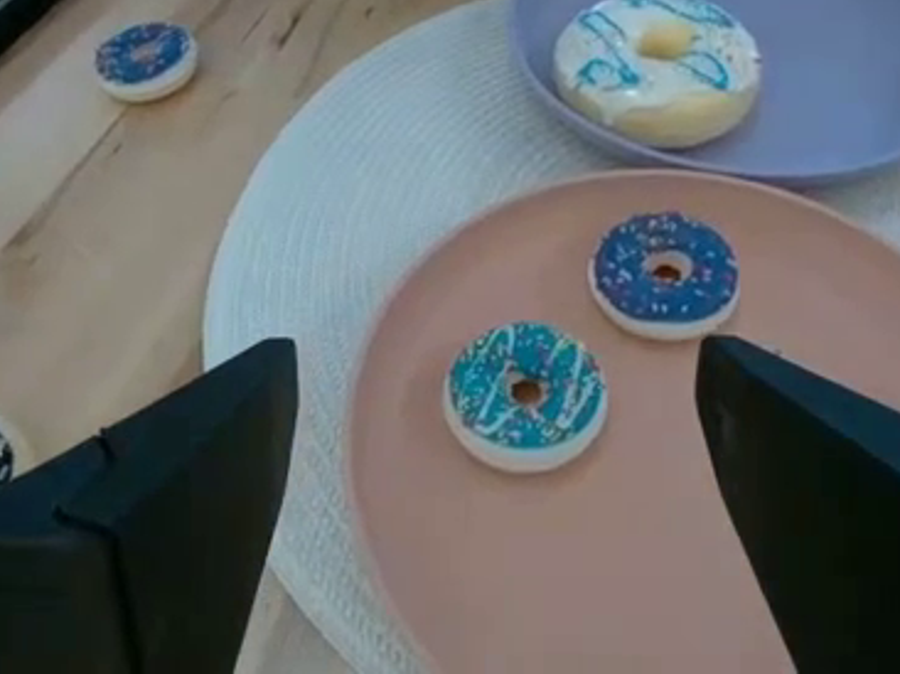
Depth aside, aligning with the small blue donut near (527, 392) needs a move of 2 cm to the right and 7 cm down.
The side-to-side move that centers the gripper on the small purple donut near (660, 271) is 7 cm to the right.
